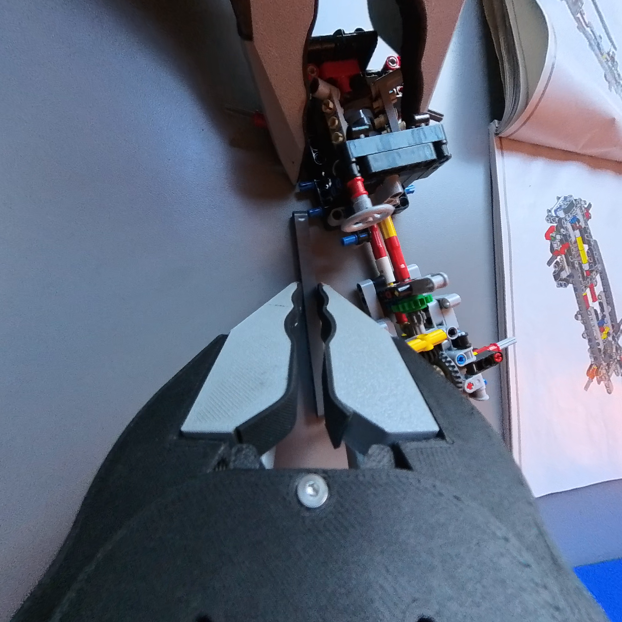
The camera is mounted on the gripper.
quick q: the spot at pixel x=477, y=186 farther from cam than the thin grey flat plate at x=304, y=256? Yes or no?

yes

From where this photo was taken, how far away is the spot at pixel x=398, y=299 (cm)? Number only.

14.1

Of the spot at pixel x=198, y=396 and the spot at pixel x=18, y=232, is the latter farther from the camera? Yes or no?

yes

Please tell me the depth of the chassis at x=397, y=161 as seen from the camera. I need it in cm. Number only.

11.8

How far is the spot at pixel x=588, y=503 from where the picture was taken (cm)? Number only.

19.8

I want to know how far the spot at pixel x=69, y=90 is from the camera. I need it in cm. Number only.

13.2

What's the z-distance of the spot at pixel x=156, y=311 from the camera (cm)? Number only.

13.5

